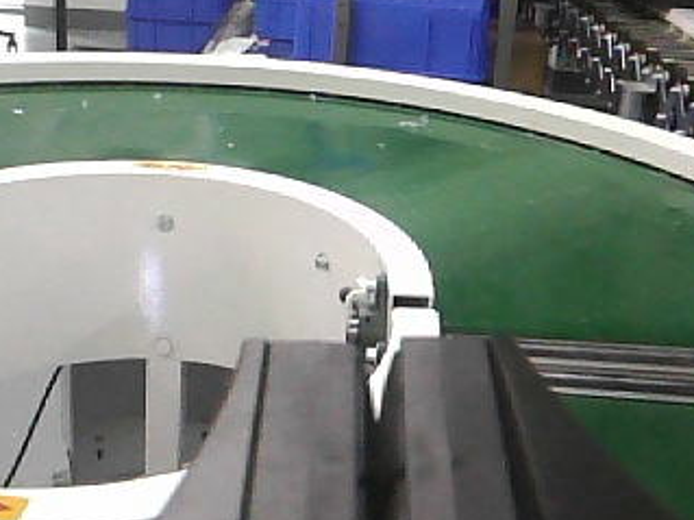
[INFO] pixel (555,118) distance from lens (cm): 155.2
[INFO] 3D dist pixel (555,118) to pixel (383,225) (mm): 556
